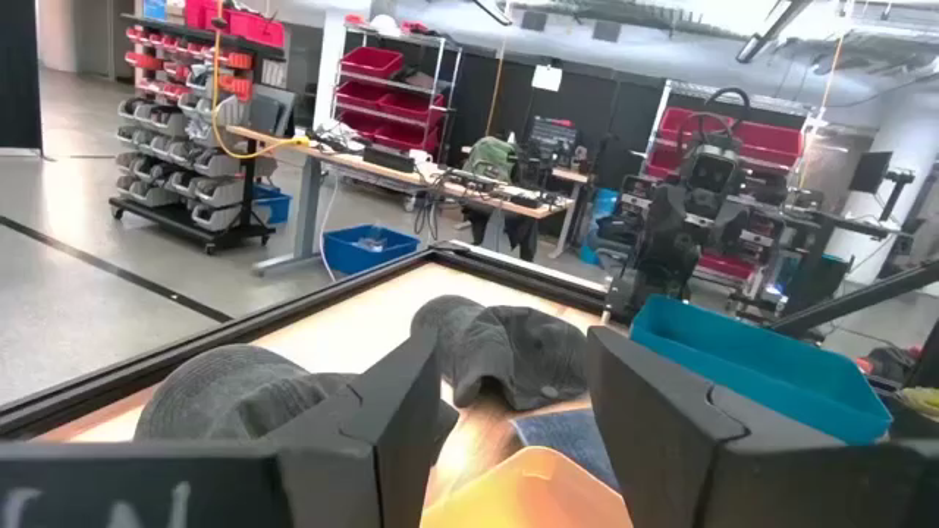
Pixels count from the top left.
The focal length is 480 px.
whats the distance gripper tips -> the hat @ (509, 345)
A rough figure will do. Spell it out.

Thirty-eight centimetres.

